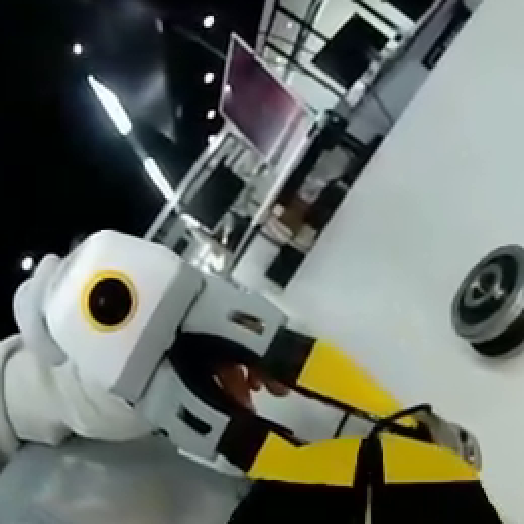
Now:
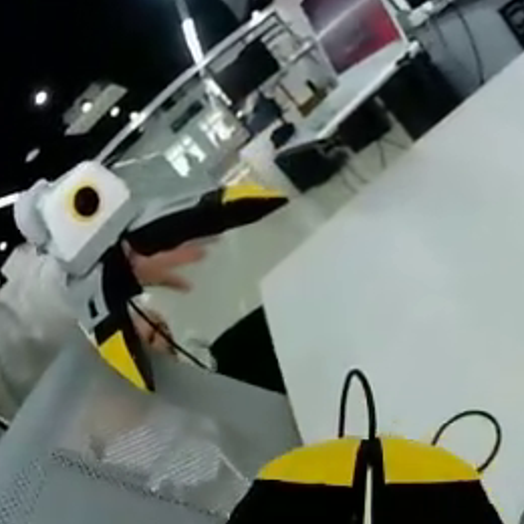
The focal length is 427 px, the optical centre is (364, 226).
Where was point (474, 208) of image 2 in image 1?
[377, 228]
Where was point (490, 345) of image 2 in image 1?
[379, 332]
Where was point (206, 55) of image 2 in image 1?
[176, 190]
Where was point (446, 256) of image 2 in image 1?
[354, 278]
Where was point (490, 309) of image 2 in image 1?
[381, 302]
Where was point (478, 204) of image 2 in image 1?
[380, 223]
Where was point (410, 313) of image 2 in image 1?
[327, 337]
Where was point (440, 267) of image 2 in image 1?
[350, 288]
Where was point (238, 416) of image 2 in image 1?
[199, 471]
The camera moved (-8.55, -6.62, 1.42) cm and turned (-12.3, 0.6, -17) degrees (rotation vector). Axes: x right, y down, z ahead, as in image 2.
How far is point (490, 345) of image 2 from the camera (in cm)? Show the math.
Match in image 1: (379, 332)
Lens distortion: too large to triangulate
Depth ≈ 25.7 cm
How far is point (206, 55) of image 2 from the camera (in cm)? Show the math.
Match in image 1: (176, 190)
Lens distortion: too large to triangulate
Depth ≈ 445.6 cm
